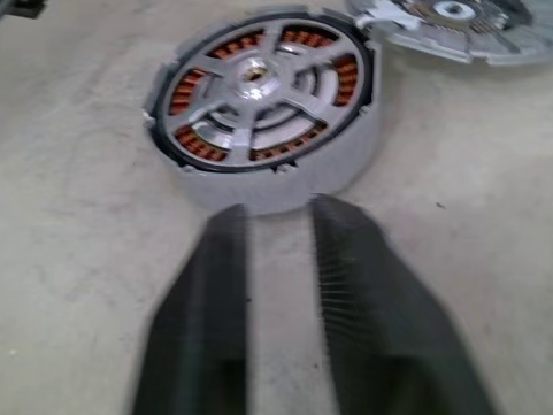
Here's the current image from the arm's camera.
(1) Work out how far the rotor seen at (x=262, y=92) is from pixel (x=90, y=66).
Solution: 12.2 centimeters
(2) How long would a straight line from pixel (x=350, y=245) to pixel (x=15, y=275) be?
Solution: 14.3 centimeters
(3) Which one is farther, camera-wise: the rotor seen at (x=262, y=92) or pixel (x=488, y=340)?
Solution: the rotor seen at (x=262, y=92)
